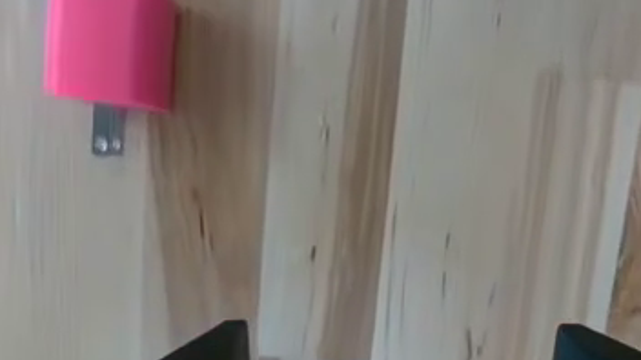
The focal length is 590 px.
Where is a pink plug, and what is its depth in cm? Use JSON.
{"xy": [111, 40], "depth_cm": 17.4}
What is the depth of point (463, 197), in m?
0.21
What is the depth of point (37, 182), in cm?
21.4
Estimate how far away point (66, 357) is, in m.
0.23
